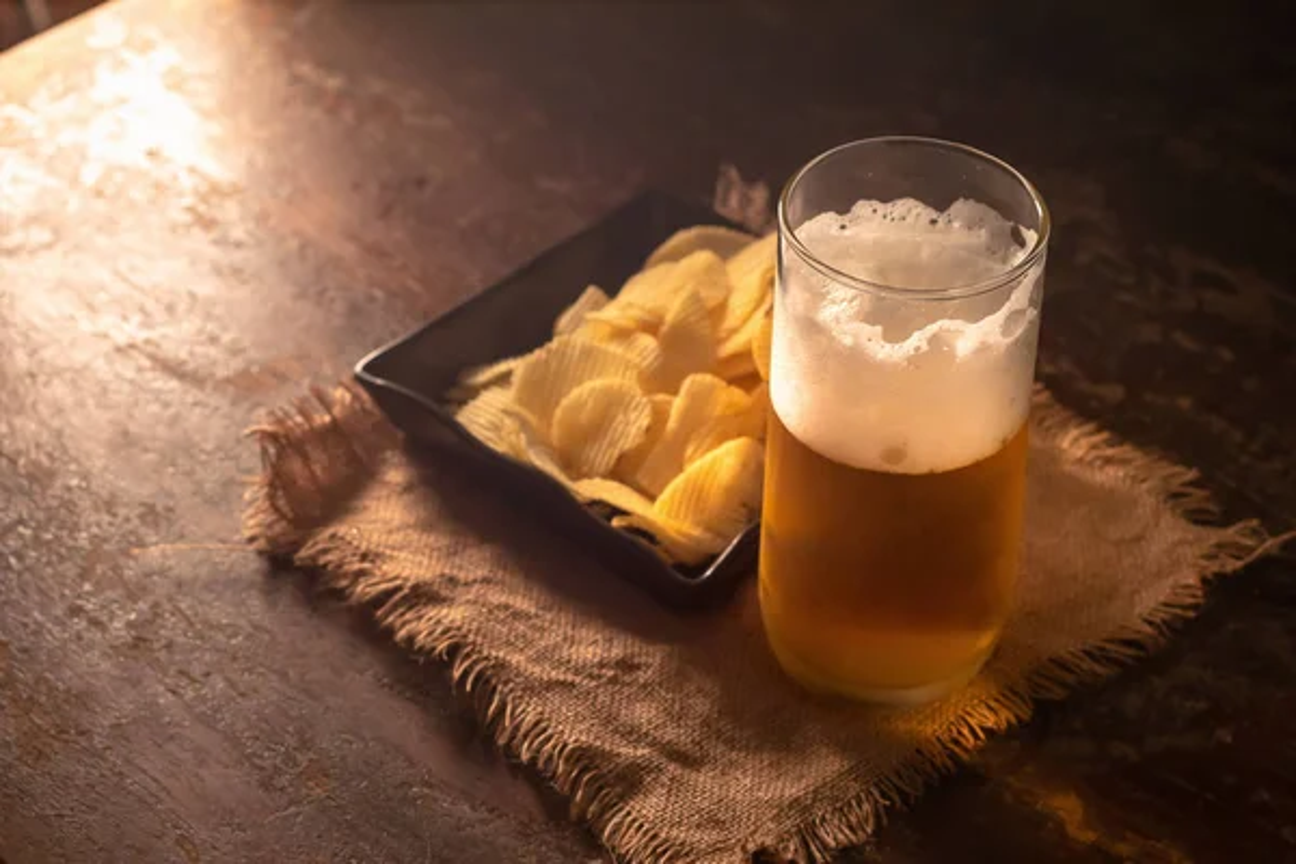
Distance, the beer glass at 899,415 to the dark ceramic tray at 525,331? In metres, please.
around 0.204 m
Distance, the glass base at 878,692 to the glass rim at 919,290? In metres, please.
around 0.128 m
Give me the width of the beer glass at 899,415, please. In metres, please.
around 0.063 m
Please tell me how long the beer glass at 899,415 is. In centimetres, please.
around 14.2 cm
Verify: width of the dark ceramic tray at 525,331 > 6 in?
nope
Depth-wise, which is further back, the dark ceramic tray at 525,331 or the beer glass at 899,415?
the dark ceramic tray
